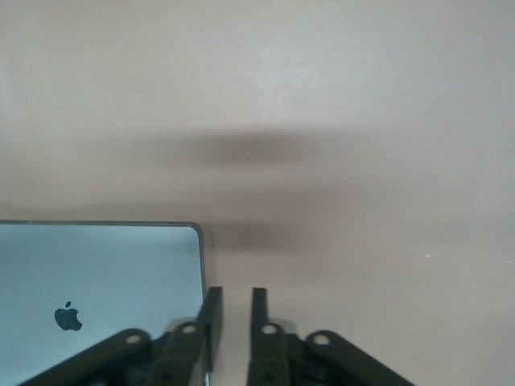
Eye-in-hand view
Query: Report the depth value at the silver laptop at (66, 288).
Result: about 0.33 m
